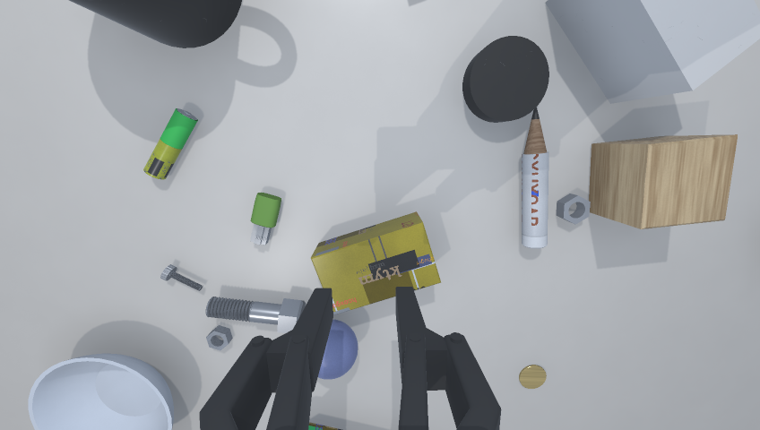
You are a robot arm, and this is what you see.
<question>left/right + up/down from the gripper's centerline to the marker
A rough figure will do.</question>
<answer>Right 12 cm and up 5 cm.</answer>
<question>Test item: indicate whether the nut at pixel (217,341) is located left or right of the gripper.</question>
<answer>Left.</answer>
<question>Report the depth value at the box at pixel (375,262). A rough figure will do.</question>
<answer>Approx. 21 cm.</answer>
